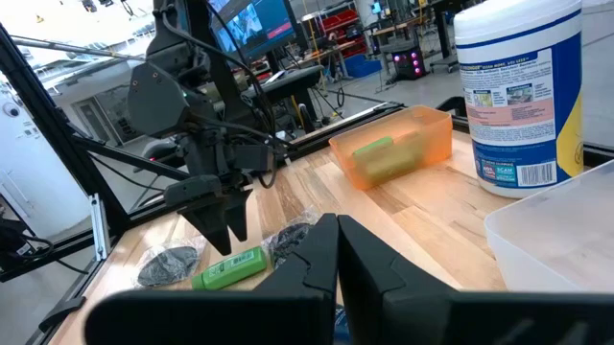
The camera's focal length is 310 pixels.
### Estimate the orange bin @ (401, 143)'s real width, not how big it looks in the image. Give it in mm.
approx. 178mm

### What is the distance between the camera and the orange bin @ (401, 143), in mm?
approx. 474mm

